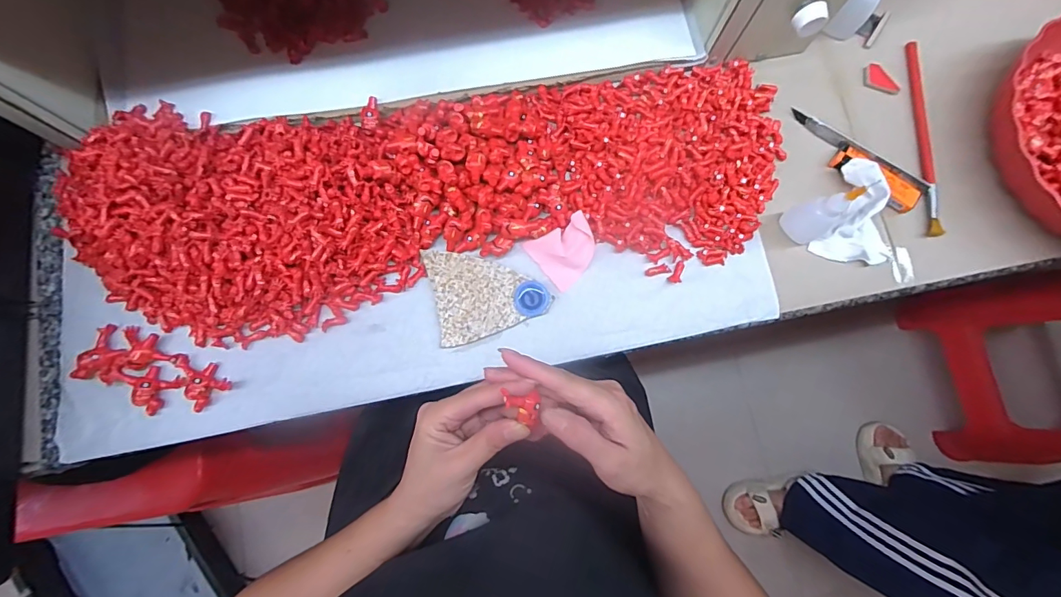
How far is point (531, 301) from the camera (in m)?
0.387
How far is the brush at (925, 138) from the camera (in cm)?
43.4
